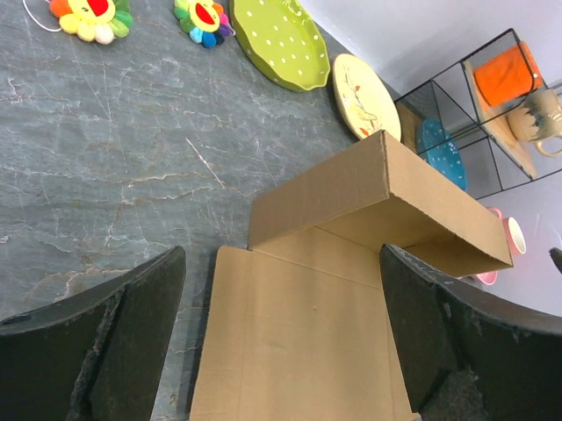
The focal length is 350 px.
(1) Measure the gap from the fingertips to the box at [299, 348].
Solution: 27.2 cm
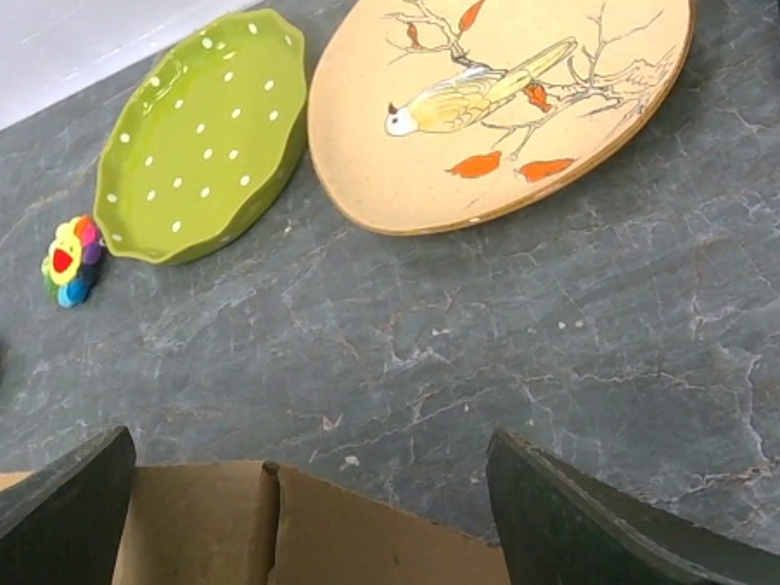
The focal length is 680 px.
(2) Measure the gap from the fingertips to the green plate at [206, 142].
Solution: 36.9 cm
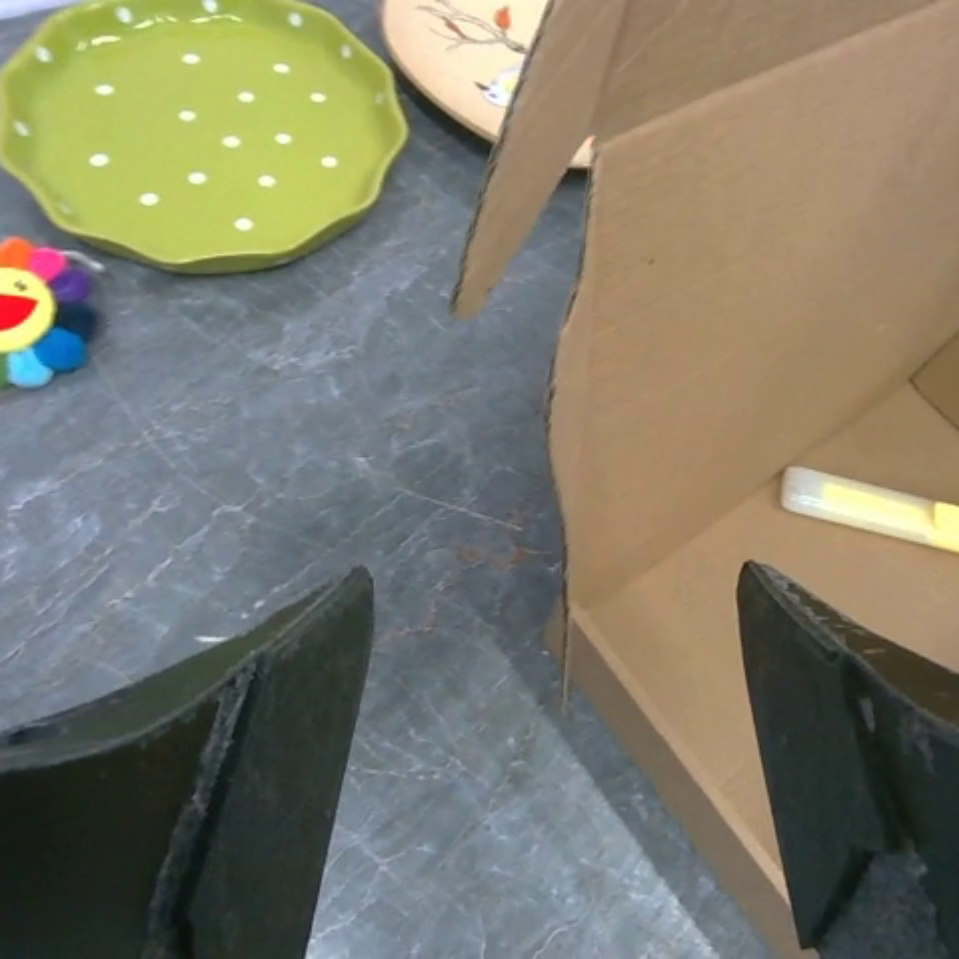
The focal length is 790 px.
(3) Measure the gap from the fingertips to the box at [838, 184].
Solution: 13.4 cm
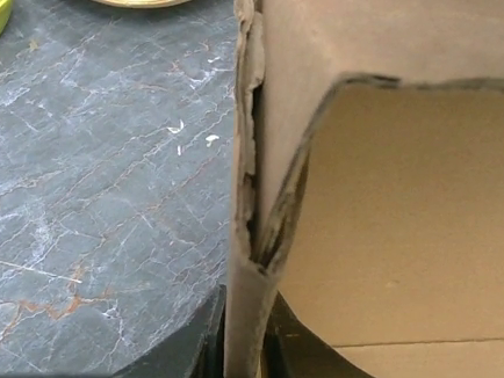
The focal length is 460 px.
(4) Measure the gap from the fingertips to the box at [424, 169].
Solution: 7.3 cm
